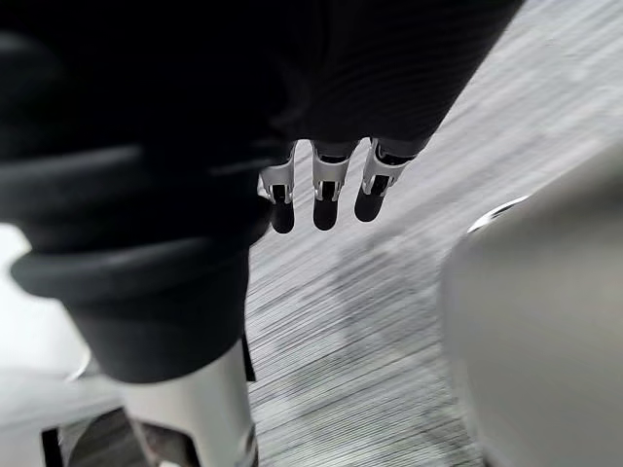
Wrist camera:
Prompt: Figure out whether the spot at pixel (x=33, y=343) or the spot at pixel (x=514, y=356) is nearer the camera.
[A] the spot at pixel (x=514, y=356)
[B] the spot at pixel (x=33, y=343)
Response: A

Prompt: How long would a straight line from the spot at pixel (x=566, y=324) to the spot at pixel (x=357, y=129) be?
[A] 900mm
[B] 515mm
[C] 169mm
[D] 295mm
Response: C

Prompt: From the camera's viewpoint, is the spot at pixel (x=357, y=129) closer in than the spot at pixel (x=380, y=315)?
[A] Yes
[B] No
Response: A

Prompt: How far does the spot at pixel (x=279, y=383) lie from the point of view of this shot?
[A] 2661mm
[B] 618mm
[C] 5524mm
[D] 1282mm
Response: B

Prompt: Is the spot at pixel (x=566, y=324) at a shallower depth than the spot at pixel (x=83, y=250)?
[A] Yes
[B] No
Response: B

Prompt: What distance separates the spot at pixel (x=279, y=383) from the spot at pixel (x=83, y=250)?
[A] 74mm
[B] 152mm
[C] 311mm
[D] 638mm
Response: D

